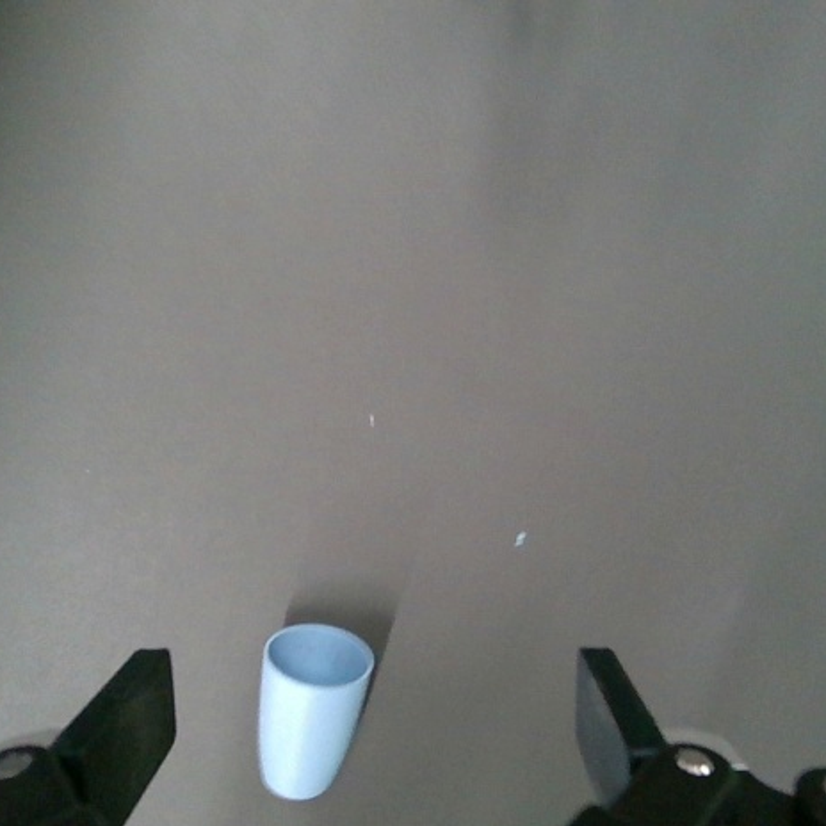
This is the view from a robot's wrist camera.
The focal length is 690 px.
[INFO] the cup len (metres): 0.126
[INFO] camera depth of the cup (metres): 0.514
